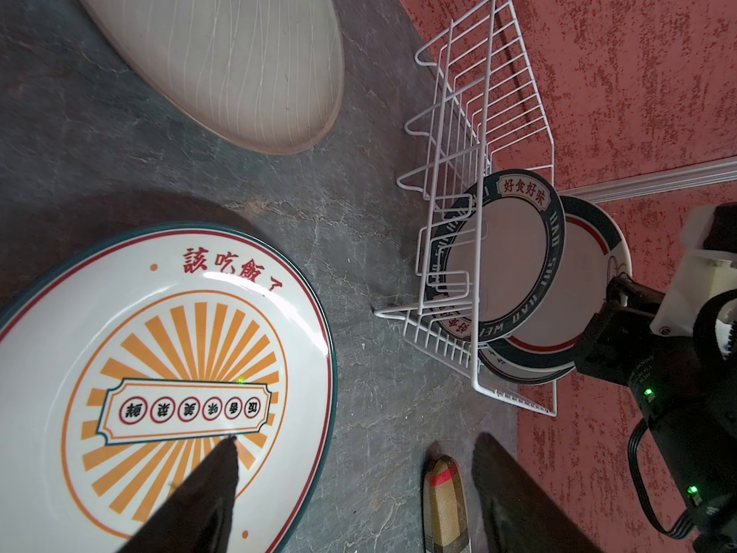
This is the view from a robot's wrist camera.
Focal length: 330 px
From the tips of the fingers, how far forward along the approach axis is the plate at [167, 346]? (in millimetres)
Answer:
78 mm.
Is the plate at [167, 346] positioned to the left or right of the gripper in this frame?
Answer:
Left.
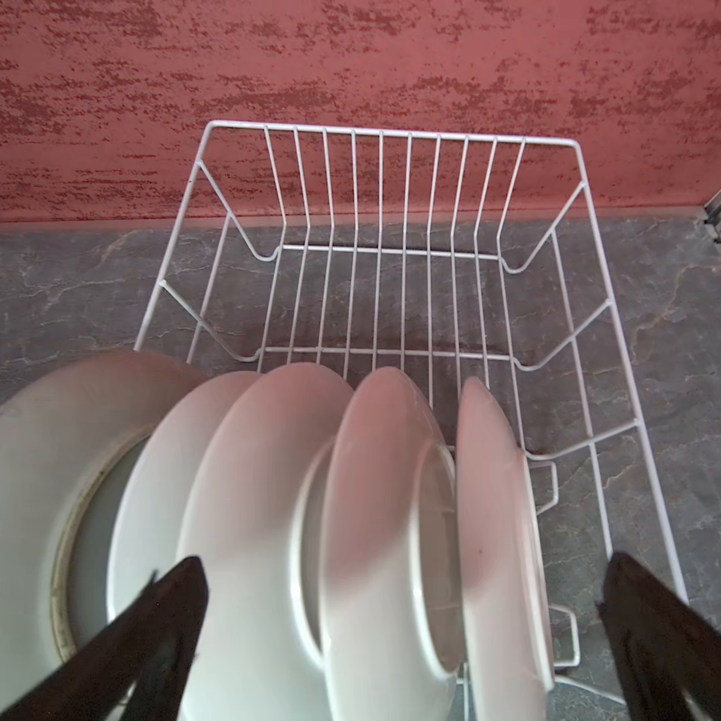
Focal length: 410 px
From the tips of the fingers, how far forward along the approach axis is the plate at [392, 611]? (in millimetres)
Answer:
42 mm.
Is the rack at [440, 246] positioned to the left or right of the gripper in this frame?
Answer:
Right.
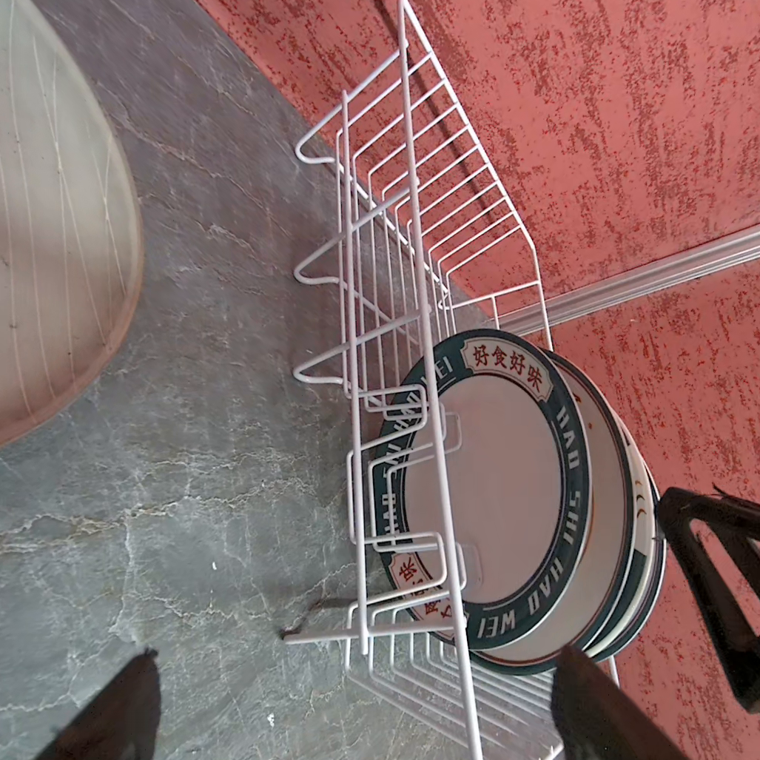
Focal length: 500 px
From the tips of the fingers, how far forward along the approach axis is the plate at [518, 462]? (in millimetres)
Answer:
181 mm.
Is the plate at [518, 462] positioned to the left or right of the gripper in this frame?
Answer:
Right.
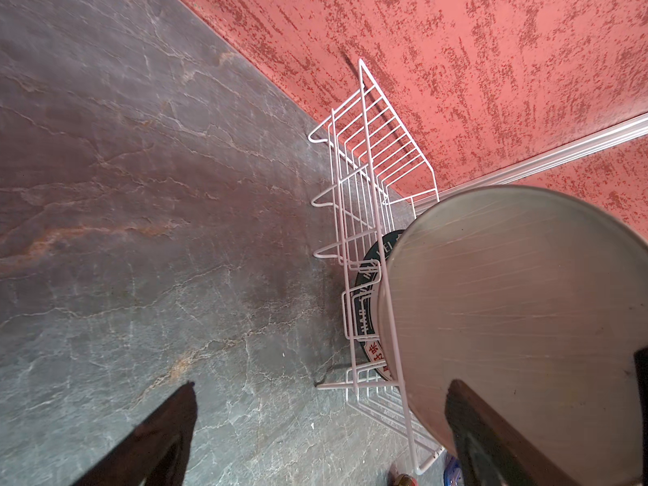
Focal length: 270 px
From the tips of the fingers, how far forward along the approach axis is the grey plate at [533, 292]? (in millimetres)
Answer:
104 mm.
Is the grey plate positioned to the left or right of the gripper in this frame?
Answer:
Right.
